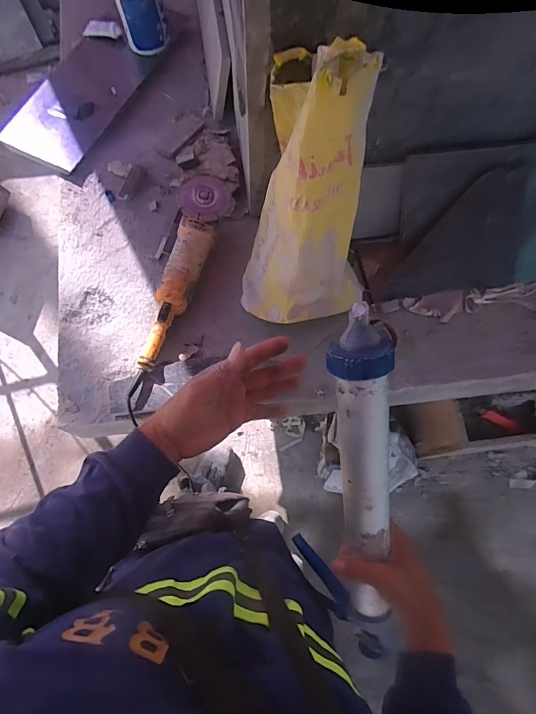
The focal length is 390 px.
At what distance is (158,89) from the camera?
38.44 inches

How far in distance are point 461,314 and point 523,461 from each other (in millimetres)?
942

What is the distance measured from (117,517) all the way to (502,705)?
159.8 centimetres

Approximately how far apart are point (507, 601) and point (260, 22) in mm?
1682

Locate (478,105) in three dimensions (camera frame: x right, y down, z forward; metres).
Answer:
(0.347, -0.410, 0.690)

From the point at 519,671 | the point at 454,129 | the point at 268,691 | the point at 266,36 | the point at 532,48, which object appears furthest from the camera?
the point at 519,671

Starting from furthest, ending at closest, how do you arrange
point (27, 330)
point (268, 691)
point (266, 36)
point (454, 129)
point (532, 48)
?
point (27, 330), point (454, 129), point (532, 48), point (266, 36), point (268, 691)

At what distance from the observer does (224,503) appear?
565 millimetres

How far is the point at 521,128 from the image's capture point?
0.75 metres

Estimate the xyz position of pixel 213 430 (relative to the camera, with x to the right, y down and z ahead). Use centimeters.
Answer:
(-6.3, 8.7, 44.5)

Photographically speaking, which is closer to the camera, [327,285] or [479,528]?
[327,285]

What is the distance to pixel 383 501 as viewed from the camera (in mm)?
437

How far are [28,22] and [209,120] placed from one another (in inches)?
69.35

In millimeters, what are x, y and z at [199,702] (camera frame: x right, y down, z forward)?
(-37, 190, 198)

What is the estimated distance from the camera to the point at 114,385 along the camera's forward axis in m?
0.72

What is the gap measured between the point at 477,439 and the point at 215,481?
83.1 cm

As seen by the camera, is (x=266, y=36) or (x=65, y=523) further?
(x=266, y=36)

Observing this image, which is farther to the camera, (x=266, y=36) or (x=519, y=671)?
(x=519, y=671)

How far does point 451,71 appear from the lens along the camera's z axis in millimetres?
620

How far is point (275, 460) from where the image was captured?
1421 millimetres

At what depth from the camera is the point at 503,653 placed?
1.22m

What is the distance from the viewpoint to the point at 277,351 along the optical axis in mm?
450

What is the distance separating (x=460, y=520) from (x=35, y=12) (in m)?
2.92
